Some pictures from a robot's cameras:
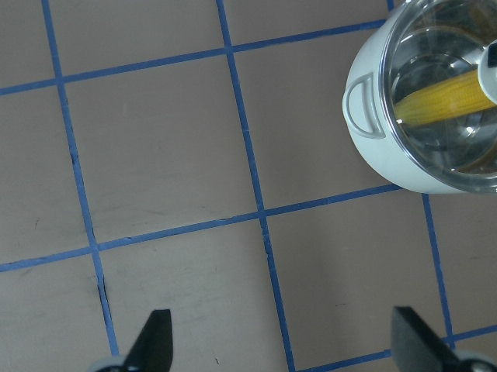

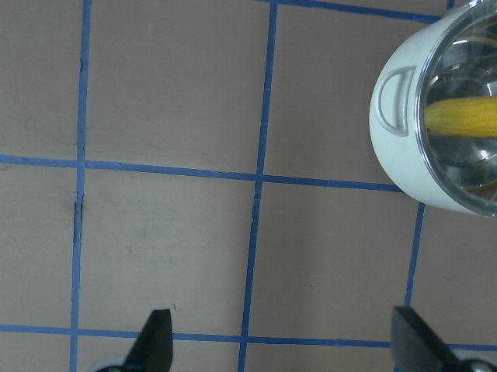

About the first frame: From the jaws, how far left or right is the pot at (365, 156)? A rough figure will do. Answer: 141 mm to the right
